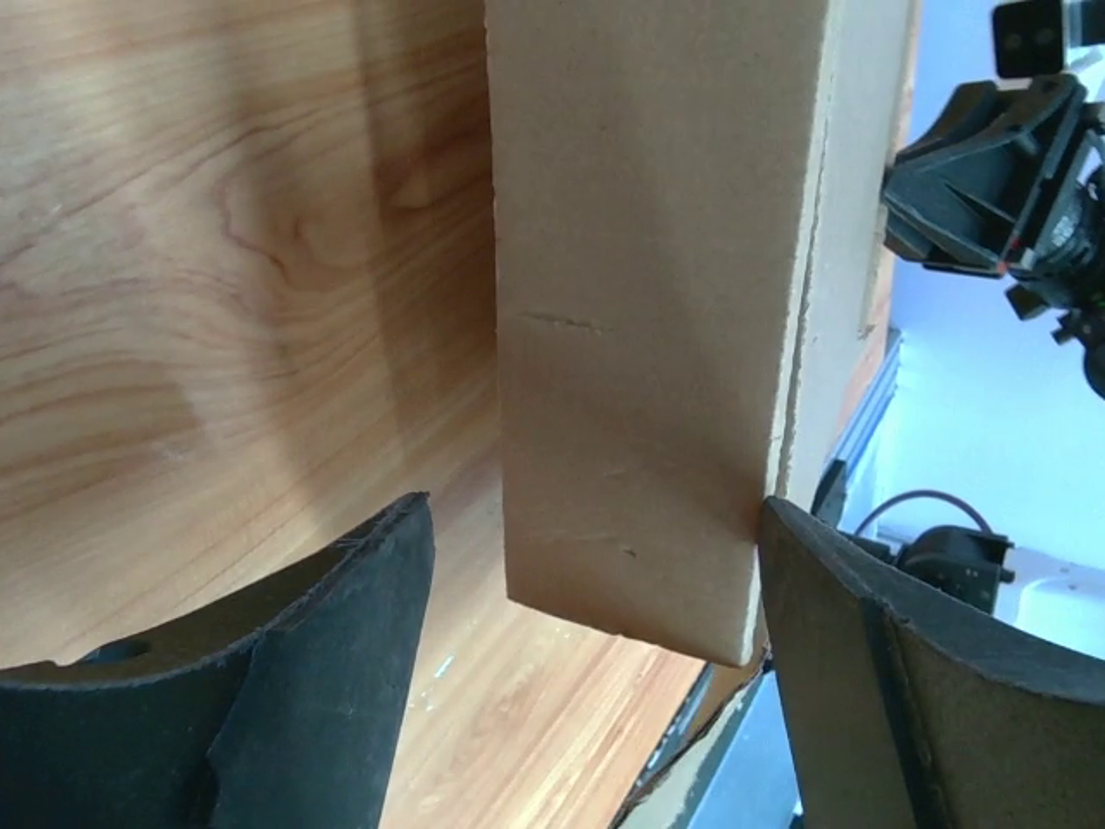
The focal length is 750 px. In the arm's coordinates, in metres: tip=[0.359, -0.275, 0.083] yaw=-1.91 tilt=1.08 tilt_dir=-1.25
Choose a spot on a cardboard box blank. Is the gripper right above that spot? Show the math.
Cardboard box blank: at (691, 113)
Where the gripper would land: (534, 491)
Error right in the image ≈ 0.005 m
Error up in the image ≈ 0.074 m
Image right, in the arm's axes = (cos(yaw), sin(yaw)) = (cos(-1.91), sin(-1.91)) = (-0.333, -0.943)
Image up, in the arm's axes = (-sin(yaw), cos(yaw)) = (0.943, -0.333)
Move = error right · image right + error up · image up = 0.005 · (-0.333, -0.943) + 0.074 · (0.943, -0.333) = (0.068, -0.029) m
Target = tip + move = (0.359, -0.275) + (0.068, -0.029) = (0.427, -0.304) m
Length of the move = √(0.068² + (-0.029)²) = 0.074 m
Lined up (within 0.02 m)? 0.074 ≥ 0.02, so no
